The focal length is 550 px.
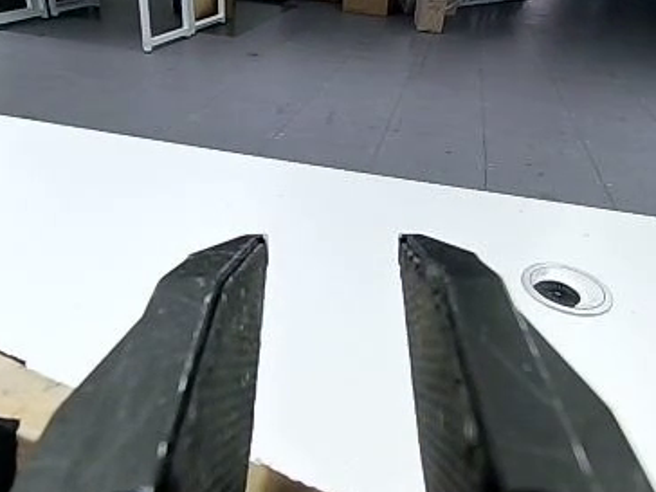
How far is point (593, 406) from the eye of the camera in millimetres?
62

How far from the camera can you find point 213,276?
7.5cm

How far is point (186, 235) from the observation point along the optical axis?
403mm

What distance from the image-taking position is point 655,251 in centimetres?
40.7

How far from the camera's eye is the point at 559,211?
45.2cm

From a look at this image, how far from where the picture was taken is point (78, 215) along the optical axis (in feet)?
1.375

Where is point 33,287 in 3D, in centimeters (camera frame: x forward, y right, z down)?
(34.8, -18.4, 2.5)

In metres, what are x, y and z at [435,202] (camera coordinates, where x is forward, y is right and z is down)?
(0.454, 0.090, -0.036)

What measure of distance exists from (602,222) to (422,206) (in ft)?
0.479

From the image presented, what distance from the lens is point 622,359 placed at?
0.314 metres

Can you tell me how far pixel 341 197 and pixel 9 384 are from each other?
0.365m

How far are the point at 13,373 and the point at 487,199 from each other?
412 millimetres

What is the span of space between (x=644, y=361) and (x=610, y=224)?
15.7 cm

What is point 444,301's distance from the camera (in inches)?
2.77

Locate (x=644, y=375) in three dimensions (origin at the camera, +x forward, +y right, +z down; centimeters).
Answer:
(30.5, 17.5, 7.2)

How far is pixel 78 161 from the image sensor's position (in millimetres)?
494
